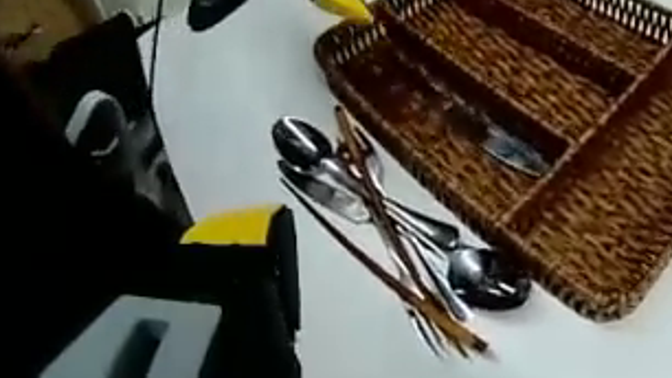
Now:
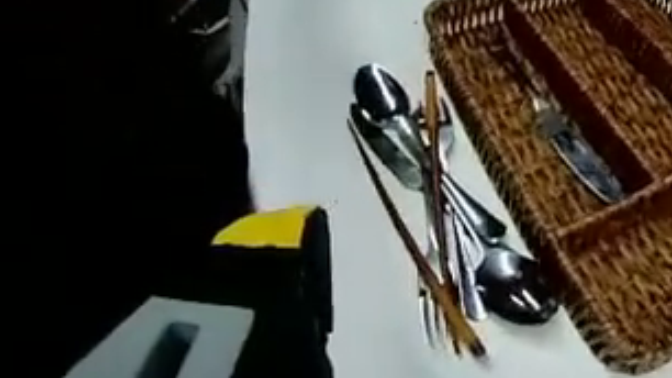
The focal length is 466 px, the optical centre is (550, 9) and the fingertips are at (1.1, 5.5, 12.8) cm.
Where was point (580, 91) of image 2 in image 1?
[477, 82]
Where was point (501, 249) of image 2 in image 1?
[461, 249]
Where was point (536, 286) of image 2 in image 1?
[505, 272]
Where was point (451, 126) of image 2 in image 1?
[374, 152]
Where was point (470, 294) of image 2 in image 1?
[451, 299]
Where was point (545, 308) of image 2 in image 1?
[520, 289]
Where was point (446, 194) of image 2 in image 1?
[393, 216]
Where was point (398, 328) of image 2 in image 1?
[404, 350]
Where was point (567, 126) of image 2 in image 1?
[476, 117]
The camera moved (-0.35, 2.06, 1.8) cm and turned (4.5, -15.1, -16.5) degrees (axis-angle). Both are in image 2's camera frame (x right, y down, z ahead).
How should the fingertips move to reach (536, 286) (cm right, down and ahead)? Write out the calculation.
Match in image 1: (505, 272)
Lens distortion: too large to triangulate
Depth by eye ≈ 23.8 cm
Right of the camera ≈ -0.8 cm
Down from the camera ≈ 16.3 cm
Offset = (right, down, depth) - fingertips = (-0.8, 16.3, 23.8) - (1.1, 5.5, 12.8) = (-1.9, 10.8, 11.0) cm
If I closed now, would that point be between the fingertips? no
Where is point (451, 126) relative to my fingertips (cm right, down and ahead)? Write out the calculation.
Match in image 1: (374, 152)
Lens distortion: too large to triangulate
Depth by eye ≈ 36.0 cm
Right of the camera ≈ -8.0 cm
Down from the camera ≈ 9.4 cm
Offset = (right, down, depth) - fingertips = (-8.0, 9.4, 36.0) - (1.1, 5.5, 12.8) = (-9.1, 3.9, 23.2) cm
If I closed now, would that point be between the fingertips? no
